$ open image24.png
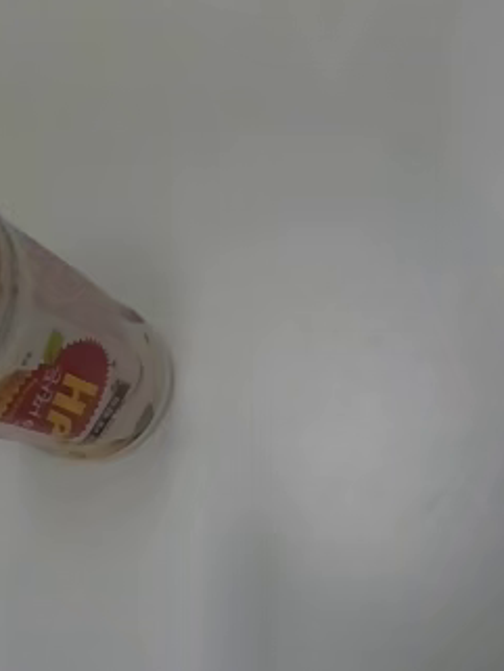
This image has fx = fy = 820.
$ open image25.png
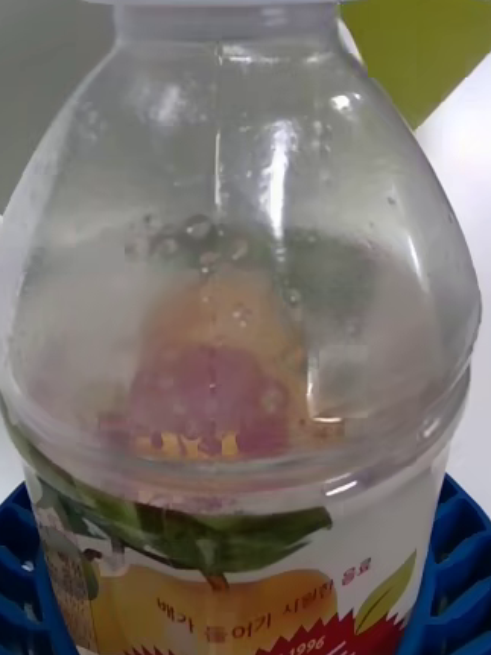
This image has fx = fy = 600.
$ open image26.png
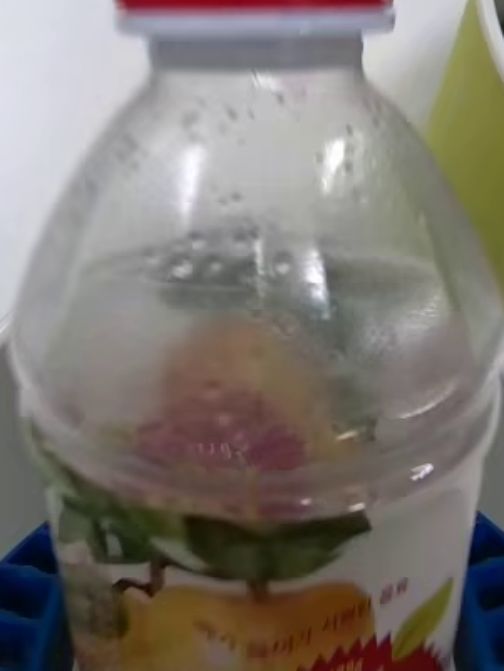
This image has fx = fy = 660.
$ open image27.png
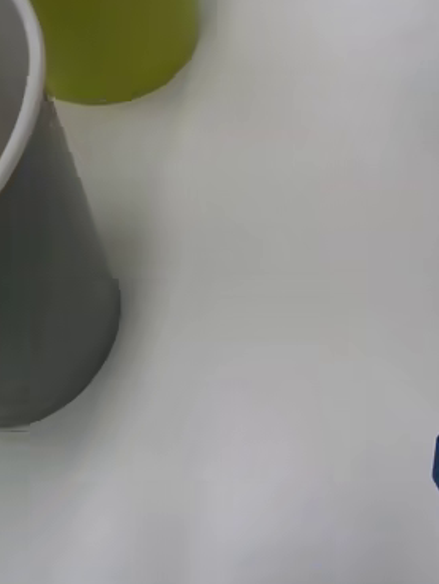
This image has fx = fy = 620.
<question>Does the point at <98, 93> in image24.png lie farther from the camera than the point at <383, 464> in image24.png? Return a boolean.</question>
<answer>True</answer>
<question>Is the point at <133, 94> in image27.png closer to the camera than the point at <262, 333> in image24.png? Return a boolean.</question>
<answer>False</answer>
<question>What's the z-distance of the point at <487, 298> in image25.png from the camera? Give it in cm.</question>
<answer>52.9 cm</answer>
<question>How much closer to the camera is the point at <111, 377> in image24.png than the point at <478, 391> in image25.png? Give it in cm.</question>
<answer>18.7 cm</answer>
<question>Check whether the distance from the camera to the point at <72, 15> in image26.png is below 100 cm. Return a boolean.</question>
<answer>True</answer>
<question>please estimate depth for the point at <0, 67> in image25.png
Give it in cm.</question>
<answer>30.2 cm</answer>
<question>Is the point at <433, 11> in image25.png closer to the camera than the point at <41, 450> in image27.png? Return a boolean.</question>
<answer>True</answer>
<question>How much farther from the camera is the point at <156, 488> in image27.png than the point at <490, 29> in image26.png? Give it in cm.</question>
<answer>15.5 cm</answer>
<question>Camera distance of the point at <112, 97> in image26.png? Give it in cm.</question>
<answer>44.9 cm</answer>
